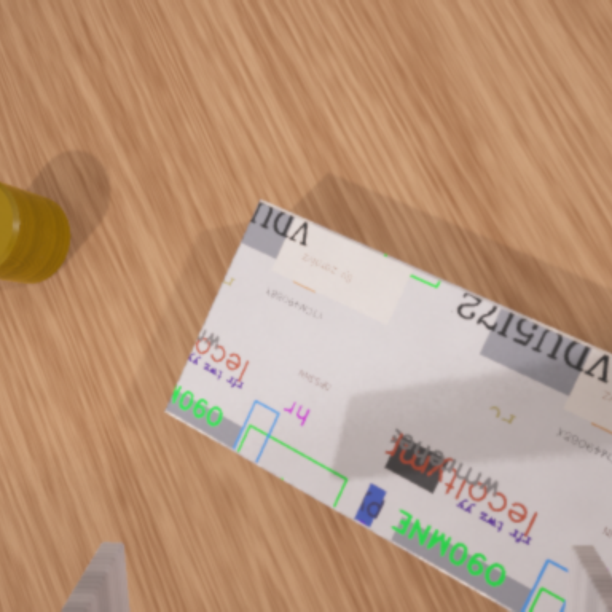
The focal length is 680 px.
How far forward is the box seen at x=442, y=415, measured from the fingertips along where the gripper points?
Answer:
Still 4.4cm.
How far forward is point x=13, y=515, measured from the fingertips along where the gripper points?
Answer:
Still 9.1cm.
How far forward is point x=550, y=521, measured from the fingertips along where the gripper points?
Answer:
Still 2.9cm.
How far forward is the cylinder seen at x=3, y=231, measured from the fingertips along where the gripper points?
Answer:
Still 9.1cm.
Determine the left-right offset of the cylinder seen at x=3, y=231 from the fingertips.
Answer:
Roughly 11.2cm left for the cylinder seen at x=3, y=231.
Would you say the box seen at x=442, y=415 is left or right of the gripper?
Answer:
Right, I think.
